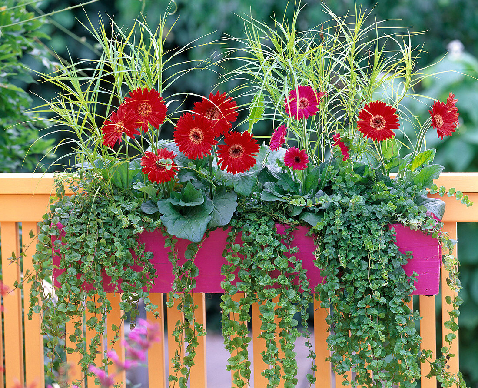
What's the depth of the pink planter box in this frame? Measure in meters.
1.30 metres

distance camera the pink gerbera flower at (302, 102)
Measure in meters.
1.25 metres

The flower stem at (210, 177) closer than 2 metres to the lens? Return a boolean.
True

How far does the large green leaf at (186, 220) lie from the point of view of this shot? Measure in meters.
1.25 metres

Could you estimate how much farther the railing slat at (447, 306) is from the camera than the red gerbera flower at (194, 136)? Measure in meters.
0.24 metres

